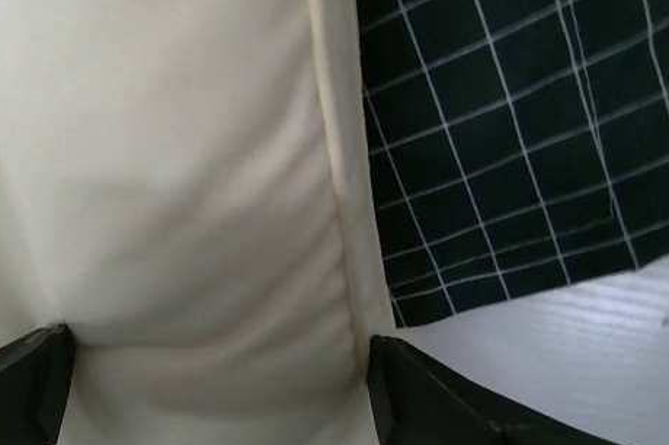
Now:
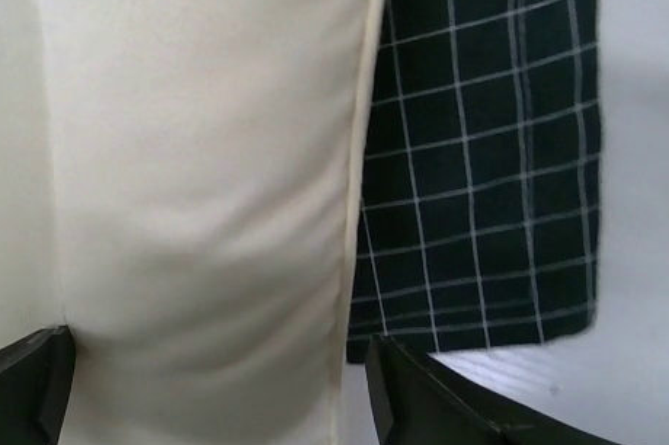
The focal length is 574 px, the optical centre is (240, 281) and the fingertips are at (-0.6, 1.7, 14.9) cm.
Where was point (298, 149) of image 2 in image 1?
[249, 93]
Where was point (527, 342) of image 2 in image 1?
[618, 270]
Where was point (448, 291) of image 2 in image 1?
[507, 225]
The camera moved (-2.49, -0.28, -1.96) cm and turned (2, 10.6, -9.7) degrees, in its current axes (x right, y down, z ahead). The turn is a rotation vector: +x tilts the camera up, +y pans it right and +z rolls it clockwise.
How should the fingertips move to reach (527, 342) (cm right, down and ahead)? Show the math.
Match in image 1: (618, 270)
Lens distortion: small
Corrected for the turn = (618, 270) rotated by (-2, -10.6, 9.7) degrees = (477, 340)
Shift in x = 477 - 527 = -50 px
Pixels from centre = 477 - 240 = 237 px
Depth = (focal length * move right - pixels from centre * move ahead) / shift = (574 * (-2.49) - 237 * (-1.96)) / (-50) = (-1429.26 - (-464.52)) / (-50) = -964.74 / (-50) = 19.3 cm
Right of the camera ≈ 9.8 cm
Down from the camera ≈ 2.1 cm
Offset = (right, down, depth) - fingertips = (9.8, 2.1, 19.3) - (-0.6, 1.7, 14.9) = (10.4, 0.4, 4.4) cm
Between the fingers? no
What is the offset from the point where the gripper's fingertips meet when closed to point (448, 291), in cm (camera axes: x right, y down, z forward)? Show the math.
Match in image 1: (507, 225)
Lens distortion: small
Corrected for the turn = (507, 225) rotated by (-2, -10.6, 9.7) degrees = (390, 282)
Shift in x = 390 - 448 = -58 px
Pixels from centre = 390 - 240 = 150 px
Depth = (focal length * move right - pixels from centre * move ahead) / shift = (574 * (-2.49) - 150 * (-1.96)) / (-58) = (-1429.26 - (-294)) / (-58) = -1135.26 / (-58) = 19.6 cm
Right of the camera = (x - centre x) * depth / focal length = (448 - 240) * 19.6 / 574 = 7.1 cm
Down from the camera = (y - centre y) * depth / focal length = (291 - 281) * 19.6 / 574 = 0.3 cm
Offset = (right, down, depth) - fingertips = (7.1, 0.3, 19.6) - (-0.6, 1.7, 14.9) = (7.7, -1.4, 4.7) cm
Between the fingers? no
